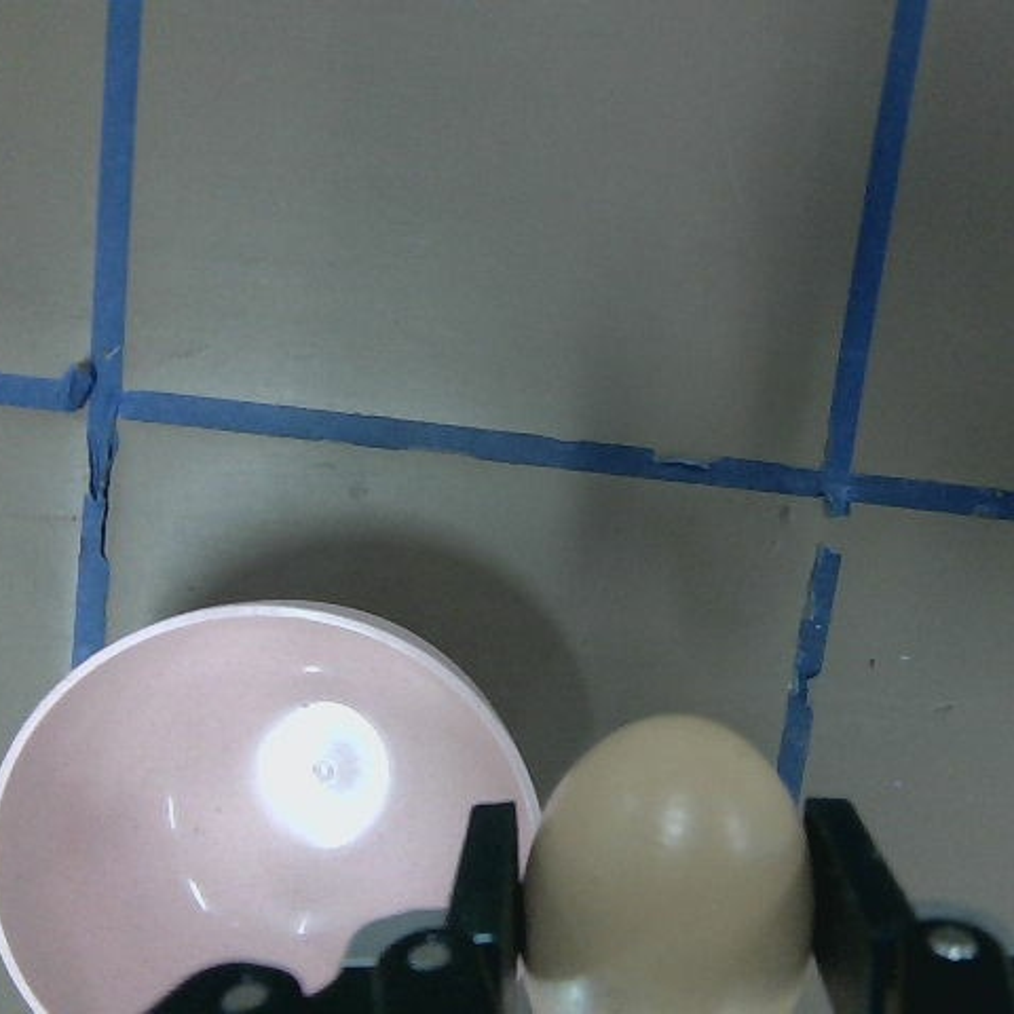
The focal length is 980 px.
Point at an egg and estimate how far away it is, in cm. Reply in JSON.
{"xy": [668, 871], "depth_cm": 13.3}
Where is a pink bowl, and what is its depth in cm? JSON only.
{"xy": [250, 782], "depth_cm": 32.2}
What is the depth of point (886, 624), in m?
0.34
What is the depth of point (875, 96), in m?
0.31
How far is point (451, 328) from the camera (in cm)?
31.2
